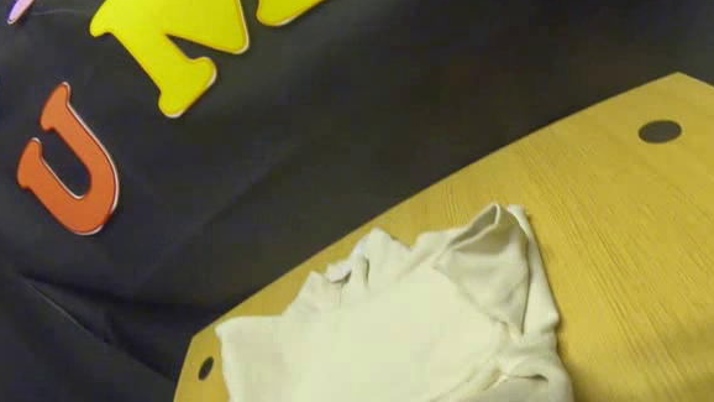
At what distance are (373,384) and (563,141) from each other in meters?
0.422

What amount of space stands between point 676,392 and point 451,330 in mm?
198

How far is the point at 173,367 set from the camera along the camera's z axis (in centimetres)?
95.0

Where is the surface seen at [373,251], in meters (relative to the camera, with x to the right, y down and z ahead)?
(0.022, 0.077, 0.534)

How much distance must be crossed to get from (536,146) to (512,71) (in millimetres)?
128

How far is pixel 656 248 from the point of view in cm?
26.2

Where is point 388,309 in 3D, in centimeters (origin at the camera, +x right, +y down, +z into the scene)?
(3.1, 12.7, 39.8)

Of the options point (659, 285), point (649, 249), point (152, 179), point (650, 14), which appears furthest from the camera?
point (152, 179)

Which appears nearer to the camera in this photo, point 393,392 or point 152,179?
point 393,392

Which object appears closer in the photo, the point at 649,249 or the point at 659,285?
the point at 659,285

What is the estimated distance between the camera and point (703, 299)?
19.6cm

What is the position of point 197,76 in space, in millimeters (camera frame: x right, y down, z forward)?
(-238, -209, 514)

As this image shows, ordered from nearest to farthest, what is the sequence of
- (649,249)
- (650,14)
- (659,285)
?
(659,285), (649,249), (650,14)

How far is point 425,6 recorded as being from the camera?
44.7 cm

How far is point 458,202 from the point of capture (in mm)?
523

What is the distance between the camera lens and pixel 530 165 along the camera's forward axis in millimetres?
488

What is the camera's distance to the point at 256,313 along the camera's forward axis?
68.3 cm

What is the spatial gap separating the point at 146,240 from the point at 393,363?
56.7 cm

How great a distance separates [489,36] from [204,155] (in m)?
0.443

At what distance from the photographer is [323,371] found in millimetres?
380

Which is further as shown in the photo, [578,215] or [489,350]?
[578,215]

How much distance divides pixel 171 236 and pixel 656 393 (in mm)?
741

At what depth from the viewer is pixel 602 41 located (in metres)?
0.442
